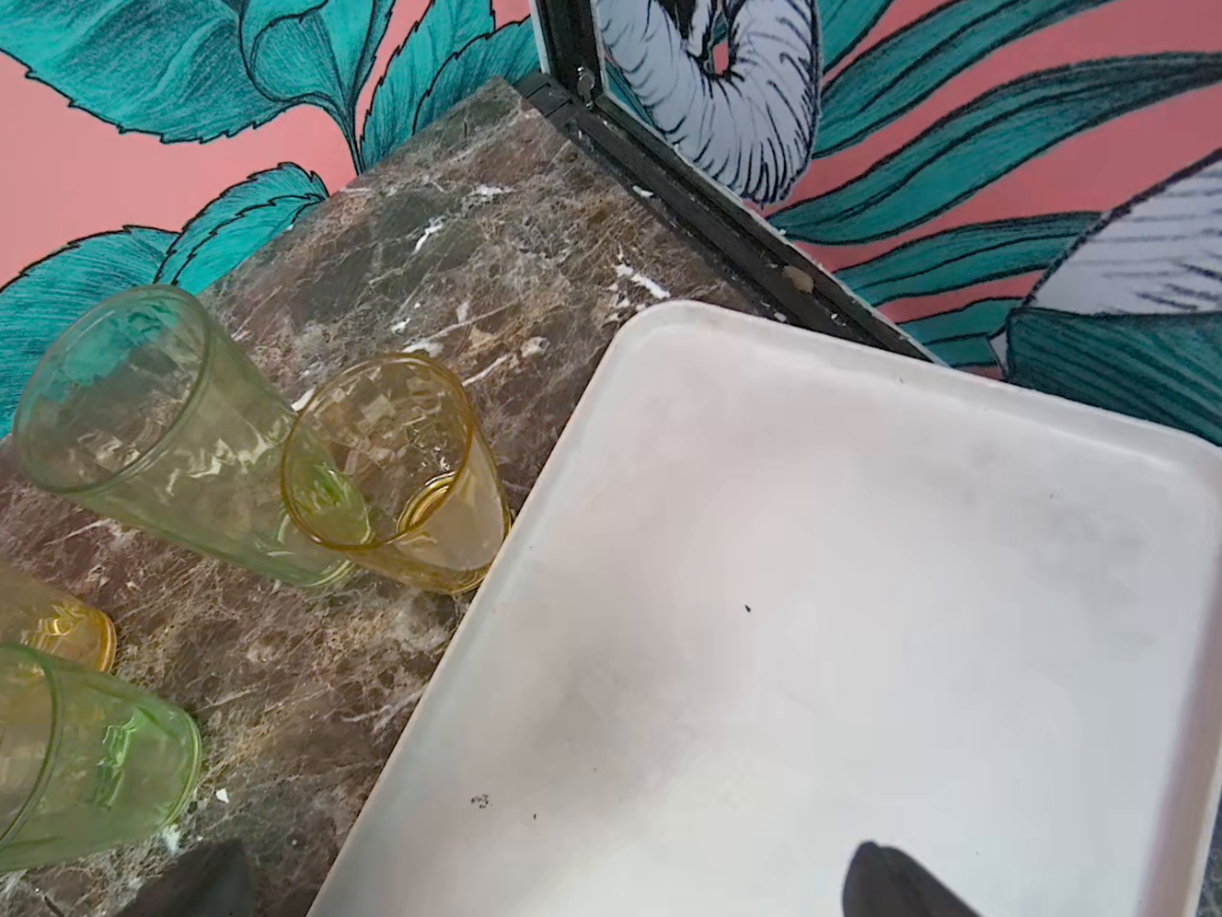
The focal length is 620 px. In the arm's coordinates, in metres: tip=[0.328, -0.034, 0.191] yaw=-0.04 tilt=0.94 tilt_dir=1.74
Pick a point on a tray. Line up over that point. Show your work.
Tray: pixel (871, 596)
Going straight down, the gripper lands at: (659, 855)
Offset right in the image ≈ 0.098 m
Offset up in the image ≈ 0.092 m
Image right, in the arm's axes = (cos(yaw), sin(yaw)) = (cos(-0.04), sin(-0.04)) = (0.999, -0.040)
Image up, in the arm's axes = (-sin(yaw), cos(yaw)) = (0.040, 0.999)
Move = offset right × image right + offset up × image up = 0.098 × (0.999, -0.040) + 0.092 × (0.040, 0.999) = (0.102, 0.088) m
Goal = tip + move = (0.328, -0.034) + (0.102, 0.088) = (0.430, 0.054) m
Length of the move = √(0.102² + 0.088²) = 0.135 m
Lined up before moving (within 0.02 m)? 0.135 ≥ 0.02, so no
